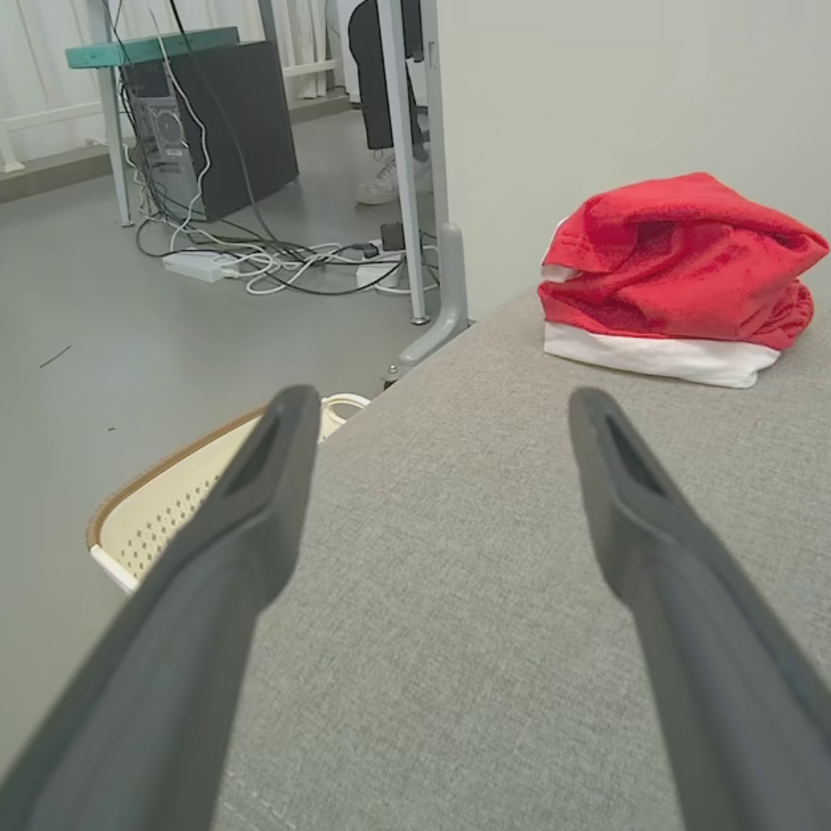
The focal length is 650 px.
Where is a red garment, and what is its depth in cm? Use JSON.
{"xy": [686, 258], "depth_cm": 37.8}
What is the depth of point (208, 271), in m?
1.587
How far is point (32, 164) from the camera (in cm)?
243.6
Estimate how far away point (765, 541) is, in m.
0.264
